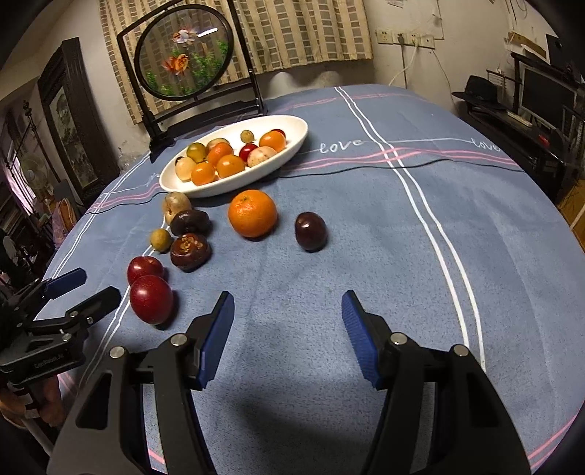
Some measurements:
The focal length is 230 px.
camera-to-point at (410, 143) distance (millimeters) = 265
the point at (330, 344) camera range (millimeters) = 128
the point at (334, 332) camera range (millimeters) = 134
